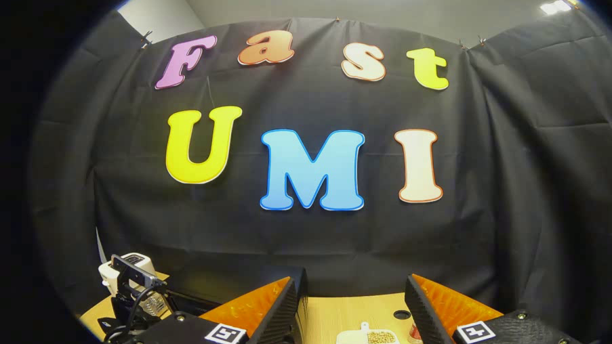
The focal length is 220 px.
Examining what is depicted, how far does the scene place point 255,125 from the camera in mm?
723

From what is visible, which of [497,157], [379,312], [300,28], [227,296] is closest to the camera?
[227,296]

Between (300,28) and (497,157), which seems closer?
(497,157)

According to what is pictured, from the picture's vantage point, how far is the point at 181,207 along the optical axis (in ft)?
2.283

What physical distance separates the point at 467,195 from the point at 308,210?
60.6cm

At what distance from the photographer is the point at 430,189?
0.668m

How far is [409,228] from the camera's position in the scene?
653 millimetres

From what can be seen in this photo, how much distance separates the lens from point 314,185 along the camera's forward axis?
69.1cm

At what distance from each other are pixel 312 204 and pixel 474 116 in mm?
789

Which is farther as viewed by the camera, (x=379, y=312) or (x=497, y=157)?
(x=497, y=157)

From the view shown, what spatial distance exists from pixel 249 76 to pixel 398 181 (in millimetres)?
703

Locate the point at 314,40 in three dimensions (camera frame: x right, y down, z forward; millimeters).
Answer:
(0, -630, 759)

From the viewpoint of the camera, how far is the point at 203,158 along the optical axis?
2.333ft

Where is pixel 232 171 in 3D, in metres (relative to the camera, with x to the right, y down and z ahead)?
(-0.249, -0.005, 0.708)

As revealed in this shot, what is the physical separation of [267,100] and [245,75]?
16.5 centimetres

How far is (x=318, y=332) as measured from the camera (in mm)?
424

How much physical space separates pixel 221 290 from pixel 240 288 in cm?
4.4

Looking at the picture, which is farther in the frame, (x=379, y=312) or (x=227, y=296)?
(x=379, y=312)

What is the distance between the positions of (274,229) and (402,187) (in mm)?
455

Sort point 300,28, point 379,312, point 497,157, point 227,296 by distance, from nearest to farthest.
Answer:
1. point 227,296
2. point 379,312
3. point 497,157
4. point 300,28

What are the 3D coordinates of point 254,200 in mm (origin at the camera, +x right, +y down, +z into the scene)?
(-172, 101, 696)

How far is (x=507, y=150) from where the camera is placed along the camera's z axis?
573 millimetres

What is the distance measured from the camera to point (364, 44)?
761 millimetres
